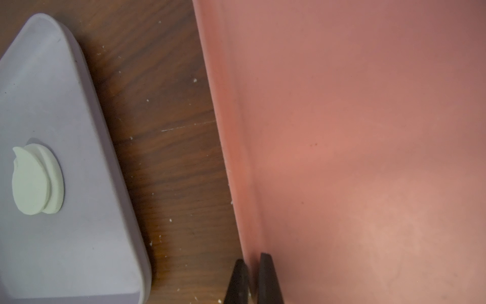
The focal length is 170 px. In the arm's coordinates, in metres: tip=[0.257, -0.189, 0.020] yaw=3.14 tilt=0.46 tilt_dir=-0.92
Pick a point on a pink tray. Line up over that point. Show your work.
Pink tray: pixel (368, 132)
Where the gripper would land: (247, 243)
Gap right in the picture ≈ 0.058 m
Gap up in the picture ≈ 0.062 m
Picture right, in the arm's axes = (cos(yaw), sin(yaw)) = (cos(3.14), sin(3.14)) = (-1.000, 0.002)
Picture up, in the arm's axes = (-sin(yaw), cos(yaw)) = (-0.002, -1.000)
Move = gap right × picture right + gap up × picture up = 0.058 × (-1.000, 0.002) + 0.062 × (-0.002, -1.000) = (-0.058, -0.062) m
New position = tip + move = (0.257, -0.189) + (-0.058, -0.062) = (0.199, -0.251) m
Length of the move = √((-0.058)² + (-0.062)²) = 0.085 m
Lined up already (within 0.02 m)? 0.085 ≥ 0.02, so no
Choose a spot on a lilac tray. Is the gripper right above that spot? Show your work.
Lilac tray: pixel (66, 237)
Where the gripper would land: (247, 243)
Gap right in the picture ≈ -0.180 m
Gap up in the picture ≈ -0.026 m (as if seen from straight overhead; perspective puts the point's pixel above the landing spot)
Picture right, in the arm's axes = (cos(yaw), sin(yaw)) = (cos(3.14), sin(3.14)) = (-1.000, 0.002)
Picture up, in the arm's axes = (-sin(yaw), cos(yaw)) = (-0.002, -1.000)
Move = gap right × picture right + gap up × picture up = -0.180 × (-1.000, 0.002) + (-0.026) × (-0.002, -1.000) = (0.180, 0.026) m
New position = tip + move = (0.257, -0.189) + (0.180, 0.026) = (0.437, -0.163) m
Length of the move = √(0.180² + 0.026²) = 0.182 m
Lined up (within 0.02 m)? 0.182 ≥ 0.02, so no
